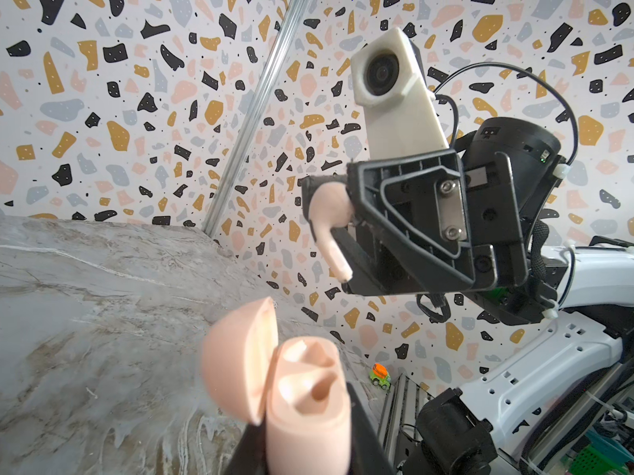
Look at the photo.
closer: point (575, 221) or point (118, 429): point (118, 429)
closer: point (393, 145) or point (270, 125): point (393, 145)
closer: point (82, 162) or point (13, 266): point (13, 266)
